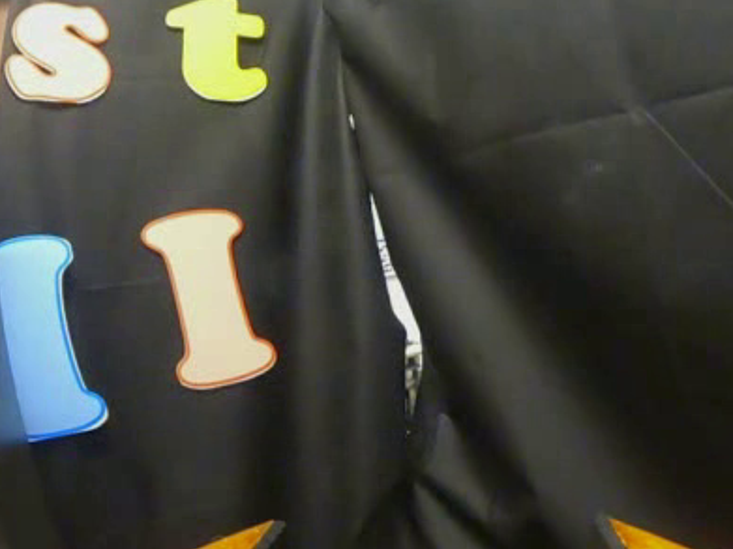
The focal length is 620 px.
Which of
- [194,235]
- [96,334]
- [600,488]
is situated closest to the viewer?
[600,488]

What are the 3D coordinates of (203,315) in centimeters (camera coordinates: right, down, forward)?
(-26.8, 7.5, 94.7)

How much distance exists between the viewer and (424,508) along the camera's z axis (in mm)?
1020

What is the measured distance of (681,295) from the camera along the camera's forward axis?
614 mm

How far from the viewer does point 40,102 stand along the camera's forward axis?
862 millimetres

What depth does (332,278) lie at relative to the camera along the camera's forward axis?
1084mm

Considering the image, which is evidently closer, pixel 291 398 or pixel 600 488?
pixel 600 488

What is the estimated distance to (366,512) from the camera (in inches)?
39.40

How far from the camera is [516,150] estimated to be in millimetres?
798

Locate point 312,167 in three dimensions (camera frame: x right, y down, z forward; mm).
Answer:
(-108, -234, 1131)

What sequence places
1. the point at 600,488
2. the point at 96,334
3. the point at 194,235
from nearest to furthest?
the point at 600,488 → the point at 96,334 → the point at 194,235

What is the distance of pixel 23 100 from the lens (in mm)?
842

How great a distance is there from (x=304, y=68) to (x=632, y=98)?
763mm

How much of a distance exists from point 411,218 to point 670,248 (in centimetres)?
50.3

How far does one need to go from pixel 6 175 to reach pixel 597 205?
34.13 inches

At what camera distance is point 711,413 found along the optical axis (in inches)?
23.42

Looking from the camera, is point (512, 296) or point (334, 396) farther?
point (334, 396)

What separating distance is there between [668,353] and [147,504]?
0.77m

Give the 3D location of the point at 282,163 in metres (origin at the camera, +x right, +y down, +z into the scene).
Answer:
(-0.165, -0.239, 1.116)

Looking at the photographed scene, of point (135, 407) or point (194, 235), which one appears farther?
point (194, 235)

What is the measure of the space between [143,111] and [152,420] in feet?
1.95

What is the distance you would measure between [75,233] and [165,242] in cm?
15.4

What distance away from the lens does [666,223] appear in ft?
2.05
